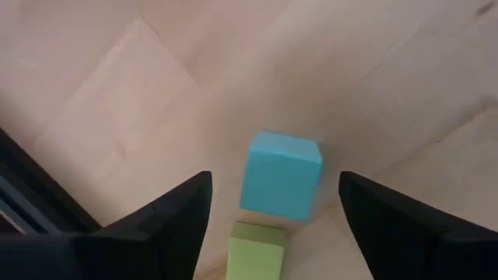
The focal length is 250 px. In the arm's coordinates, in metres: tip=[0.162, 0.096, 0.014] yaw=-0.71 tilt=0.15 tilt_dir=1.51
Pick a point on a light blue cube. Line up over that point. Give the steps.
Light blue cube: at (282, 174)
Spot straight below the gripper: (274, 186)
Offset right in the picture ≈ 0.003 m
Offset up in the picture ≈ 0.008 m
Picture right, in the arm's axes = (cos(yaw), sin(yaw)) = (cos(-0.71), sin(-0.71)) = (0.758, -0.652)
Picture up, in the arm's axes = (-sin(yaw), cos(yaw)) = (0.652, 0.758)
Move = offset right · picture right + offset up · picture up = 0.003 · (0.758, -0.652) + 0.008 · (0.652, 0.758) = (0.007, 0.004) m
Target = tip + move = (0.162, 0.096) + (0.007, 0.004) = (0.169, 0.100) m
Length of the move = √(0.007² + 0.004²) = 0.008 m
Lined up already (within 0.02 m)? 0.008 < 0.02, so yes
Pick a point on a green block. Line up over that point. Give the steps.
Green block: at (257, 250)
Spot straight below the gripper: (274, 186)
Offset right in the picture ≈ -0.008 m
Offset up in the picture ≈ -0.041 m
Picture right, in the arm's axes = (cos(yaw), sin(yaw)) = (cos(-0.71), sin(-0.71)) = (0.758, -0.652)
Picture up, in the arm's axes = (-sin(yaw), cos(yaw)) = (0.652, 0.758)
Move = offset right · picture right + offset up · picture up = -0.008 · (0.758, -0.652) + (-0.041) · (0.652, 0.758) = (-0.033, -0.026) m
Target = tip + move = (0.162, 0.096) + (-0.033, -0.026) = (0.129, 0.070) m
Length of the move = √((-0.033)² + (-0.026)²) = 0.042 m
Lined up already (within 0.02 m)? 0.042 ≥ 0.02, so no
